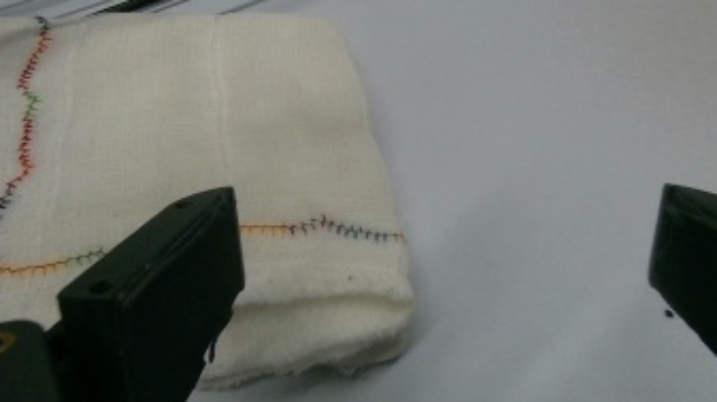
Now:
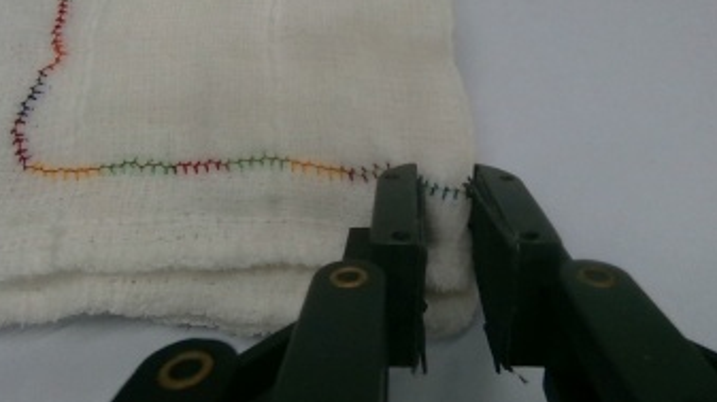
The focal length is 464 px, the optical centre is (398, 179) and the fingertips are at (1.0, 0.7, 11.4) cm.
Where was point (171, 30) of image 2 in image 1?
[132, 138]
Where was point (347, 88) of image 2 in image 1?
[287, 163]
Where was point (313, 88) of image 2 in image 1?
[258, 167]
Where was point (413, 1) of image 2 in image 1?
[336, 95]
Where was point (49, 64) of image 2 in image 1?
[18, 177]
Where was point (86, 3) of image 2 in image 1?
[50, 122]
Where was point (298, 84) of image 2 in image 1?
[246, 165]
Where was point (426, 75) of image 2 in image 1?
[350, 146]
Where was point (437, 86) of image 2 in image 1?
[359, 154]
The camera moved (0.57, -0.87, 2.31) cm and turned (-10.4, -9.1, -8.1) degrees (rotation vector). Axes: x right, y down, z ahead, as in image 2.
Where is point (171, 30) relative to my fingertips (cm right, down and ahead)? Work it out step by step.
Match in image 1: (132, 138)
Lens distortion: small
Without the rotation = (132, 138) rotated by (10.4, 9.1, 8.1) degrees = (228, 26)
Parallax in x = 228 - 171 = 57 px
Pixels from centre = 228 - 398 = -170 px
Depth = (focal length * move right - pixels from centre * move ahead) / parallax = (464 * 0.57 - (-170) * 2.31) / 57 = (264.48 - (-392.7)) / 57 = 657.18 / 57 = 11.5 cm
Right of the camera = (x - centre x) * depth / focal length = (171 - 398) * 11.5 / 464 = -5.6 cm
Down from the camera = (y - centre y) * depth / focal length = (30 - 179) * 11.5 / 464 = -3.7 cm
From the fingertips = (right, down, depth) - fingertips = (-5.6, -3.7, 11.5) - (1.0, 0.7, 11.4) = (-6.6, -4.4, 0.1) cm
Between the fingers? no
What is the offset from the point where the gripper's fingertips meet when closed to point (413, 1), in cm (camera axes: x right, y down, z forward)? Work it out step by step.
Match in image 1: (336, 95)
Lens distortion: small
Without the rotation = (336, 95) rotated by (10.4, 9.1, 8.1) degrees = (428, 2)
Parallax in x = 428 - 413 = 15 px
Pixels from centre = 428 - 398 = 30 px
Depth = (focal length * move right - pixels from centre * move ahead) / parallax = (464 * 0.57 - 30 * 2.31) / 15 = (264.48 - 69.3) / 15 = 195.18 / 15 = 13.0 cm
Right of the camera = (x - centre x) * depth / focal length = (413 - 398) * 13.0 / 464 = 0.4 cm
Down from the camera = (y - centre y) * depth / focal length = (1 - 179) * 13.0 / 464 = -5.0 cm
From the fingertips = (right, down, depth) - fingertips = (0.4, -5.0, 13.0) - (1.0, 0.7, 11.4) = (-0.6, -5.7, 1.6) cm
Between the fingers? no
